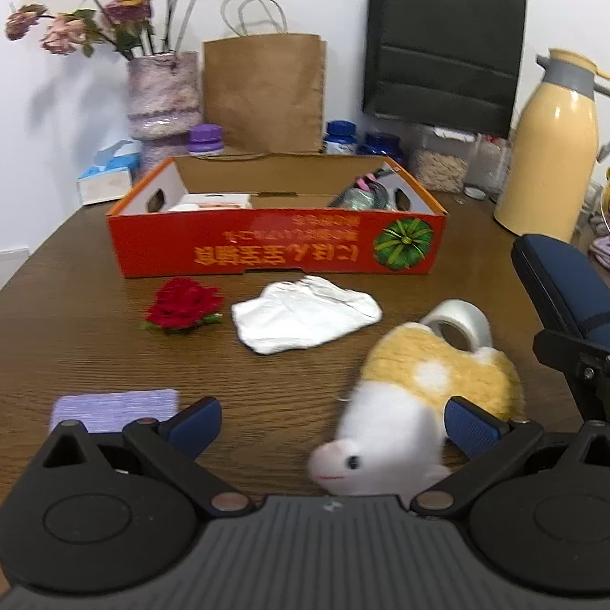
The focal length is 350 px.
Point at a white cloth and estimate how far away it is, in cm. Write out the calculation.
Pixel: (303, 314)
Edge pixels: (235, 326), (373, 299)
Apparent size = √((373 − 235)² + (326 − 299)²) = 141 px
Actual size ≈ 11.5 cm
Depth = focal length × actual size / apparent size = 350 × 11.5 / 141 = 28.5 cm
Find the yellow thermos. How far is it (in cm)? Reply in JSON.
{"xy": [556, 145], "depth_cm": 37.3}
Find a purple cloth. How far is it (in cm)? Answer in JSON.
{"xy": [115, 408], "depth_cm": 19.1}
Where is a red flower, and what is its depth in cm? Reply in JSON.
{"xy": [183, 305], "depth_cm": 24.4}
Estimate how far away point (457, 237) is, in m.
0.443
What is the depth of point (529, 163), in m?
0.414
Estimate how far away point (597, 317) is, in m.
0.135
